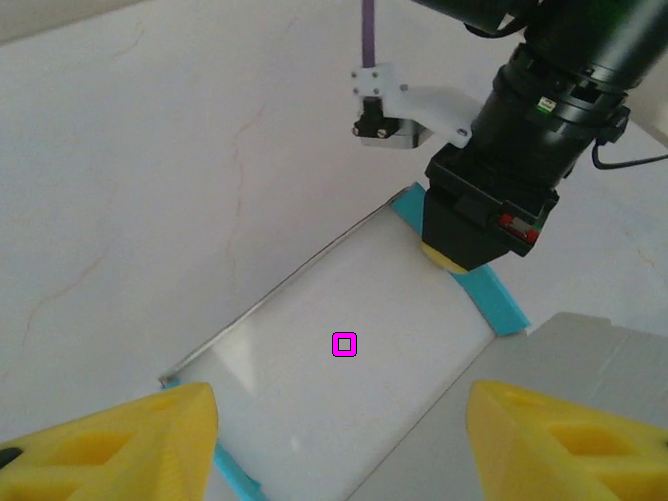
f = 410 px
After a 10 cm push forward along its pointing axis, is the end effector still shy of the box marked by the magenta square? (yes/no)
Yes
